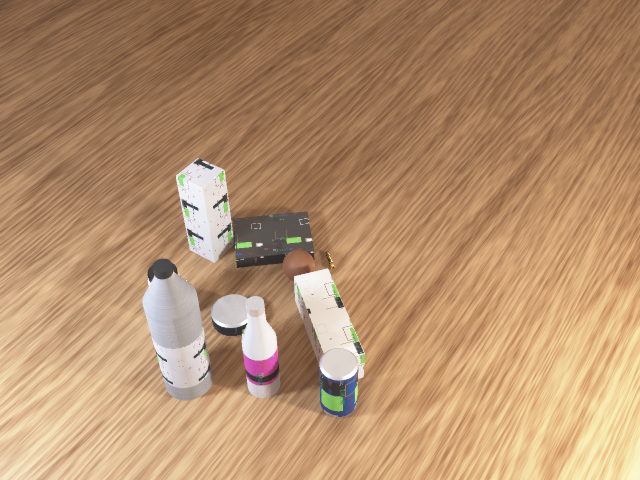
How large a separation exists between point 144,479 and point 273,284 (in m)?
0.473

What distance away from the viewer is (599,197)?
1.724m

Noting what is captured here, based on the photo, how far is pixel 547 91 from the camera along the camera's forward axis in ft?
6.653

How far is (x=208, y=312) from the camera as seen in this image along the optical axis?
1.495m

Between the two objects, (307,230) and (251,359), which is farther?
(307,230)

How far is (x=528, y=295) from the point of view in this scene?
4.978ft

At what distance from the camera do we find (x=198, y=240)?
1.571 m

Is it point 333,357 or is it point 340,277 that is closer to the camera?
point 333,357

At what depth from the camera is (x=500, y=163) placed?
181.4 cm

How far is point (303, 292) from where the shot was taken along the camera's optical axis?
1432 millimetres

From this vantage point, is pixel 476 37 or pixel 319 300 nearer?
pixel 319 300

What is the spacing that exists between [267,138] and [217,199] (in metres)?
0.438

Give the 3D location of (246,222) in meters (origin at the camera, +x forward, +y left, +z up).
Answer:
(1.637, 0.161, 0.038)

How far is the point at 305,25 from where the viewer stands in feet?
7.522

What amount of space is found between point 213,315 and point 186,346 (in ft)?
0.664

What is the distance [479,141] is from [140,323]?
3.112 ft

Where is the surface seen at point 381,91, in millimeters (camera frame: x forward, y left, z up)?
(2037, -168, 405)
